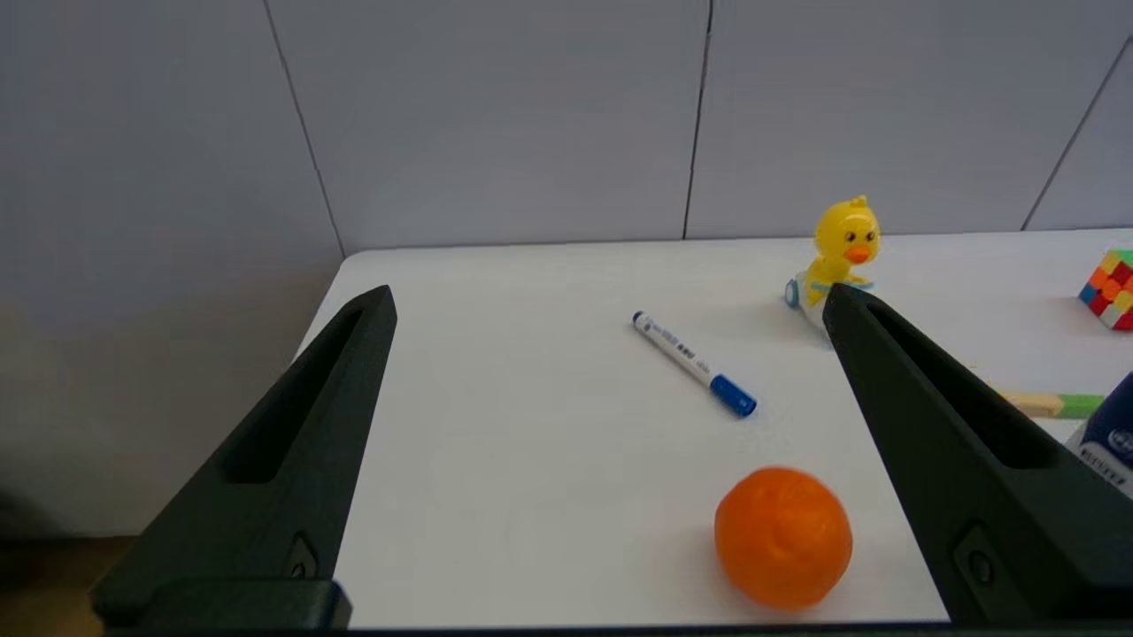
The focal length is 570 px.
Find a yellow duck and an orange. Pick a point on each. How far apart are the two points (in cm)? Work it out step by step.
Yellow duck: pixel (847, 231), depth ≈ 48.1 cm
Orange: pixel (784, 541), depth ≈ 30.5 cm
Gap in the image plane ≈ 22.9 cm
Depth gap = 48.1 − 30.5 = 17.6 cm
Distance = √(gap in the image plane² + depth gap²) = √(22.9² + 17.6²) = 28.9 cm
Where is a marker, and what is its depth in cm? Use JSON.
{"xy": [733, 396], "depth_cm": 46.0}
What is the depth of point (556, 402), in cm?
47.9
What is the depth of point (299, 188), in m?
0.626
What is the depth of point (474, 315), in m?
0.573
